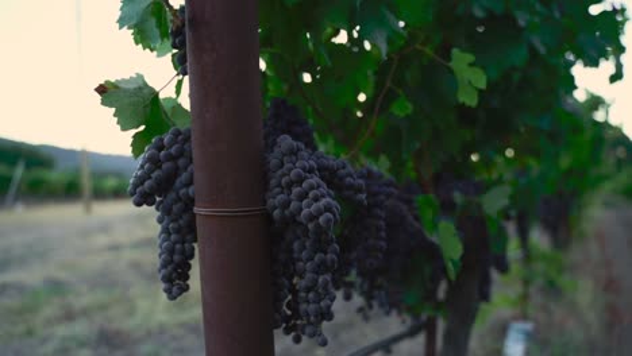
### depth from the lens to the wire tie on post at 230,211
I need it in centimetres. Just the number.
76.4

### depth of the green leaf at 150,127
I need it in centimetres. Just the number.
90.6

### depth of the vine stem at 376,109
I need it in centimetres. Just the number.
104.6

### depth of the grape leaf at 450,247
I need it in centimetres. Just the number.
105.8

